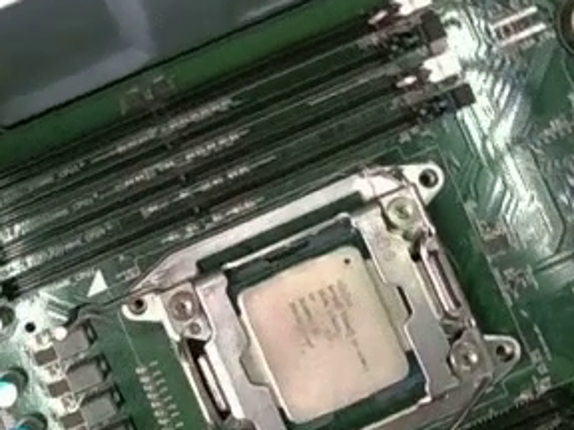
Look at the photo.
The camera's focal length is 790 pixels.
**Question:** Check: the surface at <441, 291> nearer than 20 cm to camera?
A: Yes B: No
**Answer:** B

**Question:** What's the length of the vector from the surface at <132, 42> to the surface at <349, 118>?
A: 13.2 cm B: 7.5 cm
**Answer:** B

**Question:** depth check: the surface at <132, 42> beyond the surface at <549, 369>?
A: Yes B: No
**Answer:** B

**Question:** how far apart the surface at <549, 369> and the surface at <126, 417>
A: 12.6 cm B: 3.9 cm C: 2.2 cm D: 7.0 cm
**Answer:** A

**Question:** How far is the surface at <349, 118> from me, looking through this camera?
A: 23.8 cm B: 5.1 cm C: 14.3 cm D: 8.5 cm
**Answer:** A

